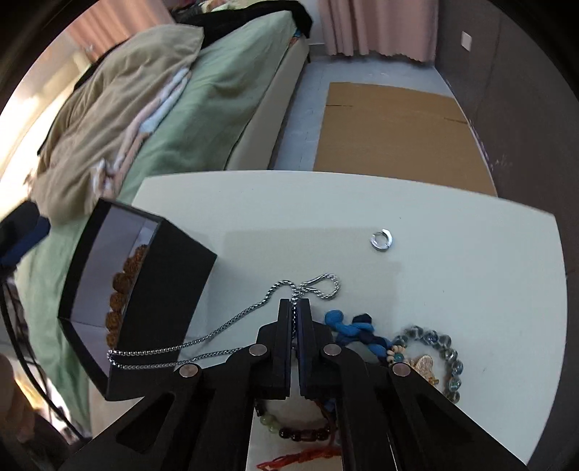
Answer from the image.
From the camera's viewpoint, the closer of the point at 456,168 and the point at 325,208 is the point at 325,208.
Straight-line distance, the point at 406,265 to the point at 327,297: 2in.
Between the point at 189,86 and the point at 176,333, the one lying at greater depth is the point at 189,86.
